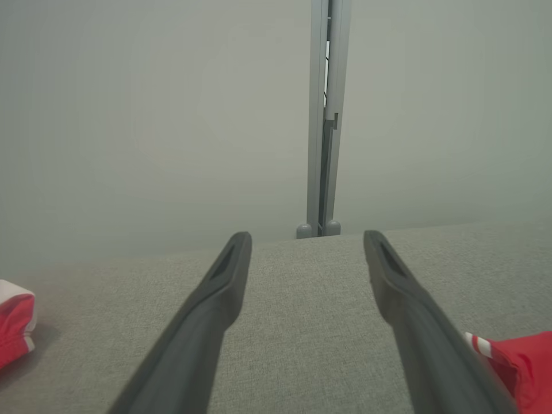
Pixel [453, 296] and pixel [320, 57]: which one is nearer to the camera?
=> pixel [453, 296]
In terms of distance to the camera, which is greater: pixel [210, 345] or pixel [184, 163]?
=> pixel [184, 163]
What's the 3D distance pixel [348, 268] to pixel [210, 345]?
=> roughly 11.0 in
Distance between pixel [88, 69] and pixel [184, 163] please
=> roughly 8.8 in
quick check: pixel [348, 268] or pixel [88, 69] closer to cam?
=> pixel [348, 268]
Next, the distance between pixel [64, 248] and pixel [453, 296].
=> roughly 30.7 in
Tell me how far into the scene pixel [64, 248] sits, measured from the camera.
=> roughly 26.9 in
